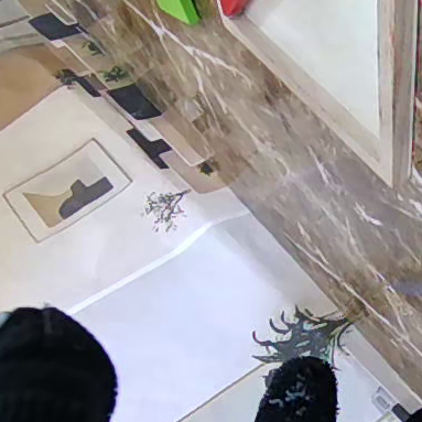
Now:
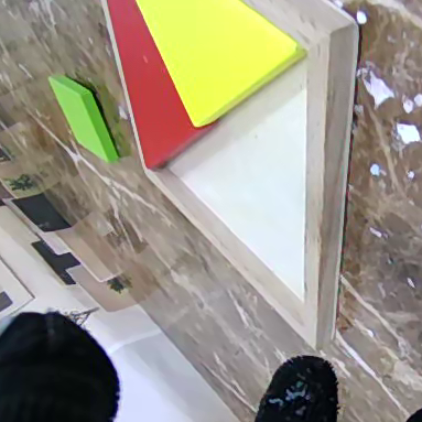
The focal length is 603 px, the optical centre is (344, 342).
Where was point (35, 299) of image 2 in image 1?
[133, 183]
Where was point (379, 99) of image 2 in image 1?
out of view
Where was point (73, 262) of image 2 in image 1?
[165, 148]
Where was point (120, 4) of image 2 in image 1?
out of view
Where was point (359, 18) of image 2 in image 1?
out of view
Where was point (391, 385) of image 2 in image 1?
out of view
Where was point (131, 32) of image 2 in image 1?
out of view
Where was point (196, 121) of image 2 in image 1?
out of view
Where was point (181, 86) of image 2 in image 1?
out of view
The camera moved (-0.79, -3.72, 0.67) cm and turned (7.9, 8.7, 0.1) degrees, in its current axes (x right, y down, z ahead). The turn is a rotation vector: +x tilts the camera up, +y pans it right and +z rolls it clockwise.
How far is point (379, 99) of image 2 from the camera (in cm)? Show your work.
In image 1: out of view, so can't triangulate
Depth ~ 18.0 cm
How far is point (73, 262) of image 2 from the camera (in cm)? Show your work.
In image 1: (165, 148)
Lens distortion: small
With the camera's turn undone = (165, 148) rotated by (-7.9, -8.7, -0.1) degrees = (68, 228)
Parallax in y = 228 - 262 = -34 px
Pixels from centre = 228 - 342 = -114 px
Depth = (focal length * move down - pixels from centre * move ahead) / parallax = (603 * (-3.72) - (-114) * 0.67) / (-34) = (-2243.16 - (-76.38)) / (-34) = -2166.78 / (-34) = 63.7 cm
